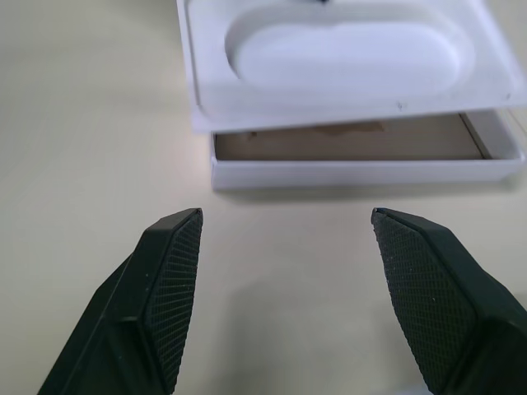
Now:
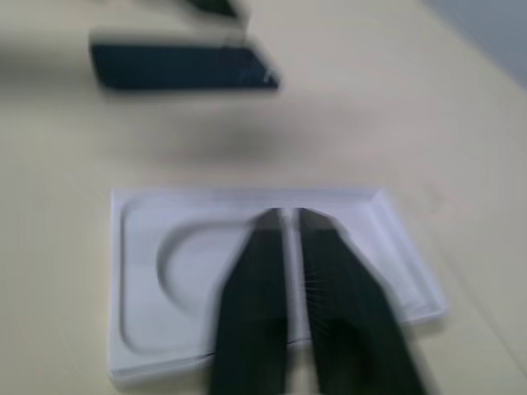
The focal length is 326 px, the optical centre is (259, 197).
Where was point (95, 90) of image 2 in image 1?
out of view
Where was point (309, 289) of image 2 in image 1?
on the gripper
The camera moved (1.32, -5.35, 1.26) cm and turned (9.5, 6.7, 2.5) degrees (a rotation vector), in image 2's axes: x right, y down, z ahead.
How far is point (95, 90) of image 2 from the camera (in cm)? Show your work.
Match in image 1: out of view, so can't triangulate
Depth: about 26.9 cm
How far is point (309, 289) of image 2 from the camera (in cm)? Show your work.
Match in image 1: it moves with the camera, so can't triangulate
Depth: about 7.1 cm
